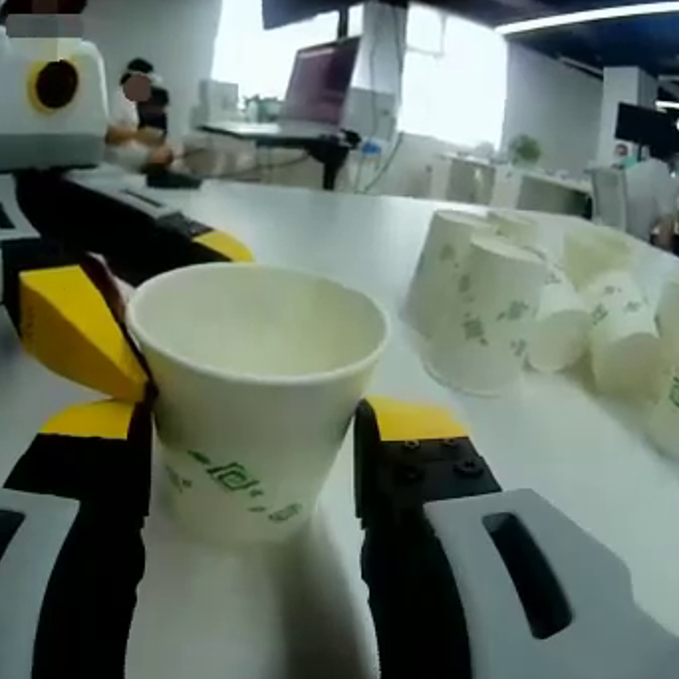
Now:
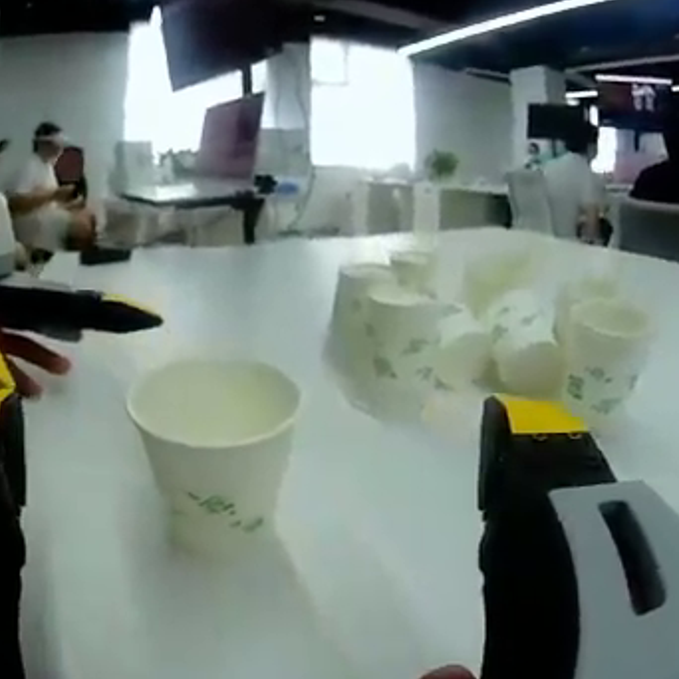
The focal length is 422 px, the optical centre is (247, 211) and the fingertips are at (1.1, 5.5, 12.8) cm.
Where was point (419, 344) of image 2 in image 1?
[519, 309]
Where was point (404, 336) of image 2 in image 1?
[503, 295]
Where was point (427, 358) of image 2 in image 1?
[523, 329]
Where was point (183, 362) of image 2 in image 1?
[253, 267]
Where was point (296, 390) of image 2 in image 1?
[383, 322]
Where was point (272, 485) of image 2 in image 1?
[326, 454]
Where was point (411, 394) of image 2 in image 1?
[497, 370]
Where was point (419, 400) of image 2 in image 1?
[504, 380]
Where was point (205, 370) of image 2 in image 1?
[282, 279]
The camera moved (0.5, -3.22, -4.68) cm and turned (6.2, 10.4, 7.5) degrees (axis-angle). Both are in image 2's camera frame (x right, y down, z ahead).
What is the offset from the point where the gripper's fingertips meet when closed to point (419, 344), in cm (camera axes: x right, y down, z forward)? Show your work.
Match in image 1: (519, 309)
Lens distortion: too large to triangulate
Depth by eye: about 26.0 cm
Right of the camera: about 11.7 cm
Down from the camera: about 9.1 cm
From the fingertips = (right, down, depth) - fingertips = (11.7, 9.1, 26.0) - (1.1, 5.5, 12.8) = (10.6, 3.6, 13.2) cm
Between the fingers? no
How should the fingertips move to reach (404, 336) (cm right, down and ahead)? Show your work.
Match in image 1: (503, 295)
Lens distortion: too large to triangulate
Depth by eye: about 26.2 cm
Right of the camera: about 10.6 cm
Down from the camera: about 8.4 cm
From the fingertips = (right, down, depth) - fingertips = (10.6, 8.4, 26.2) - (1.1, 5.5, 12.8) = (9.5, 2.9, 13.4) cm
Between the fingers? no
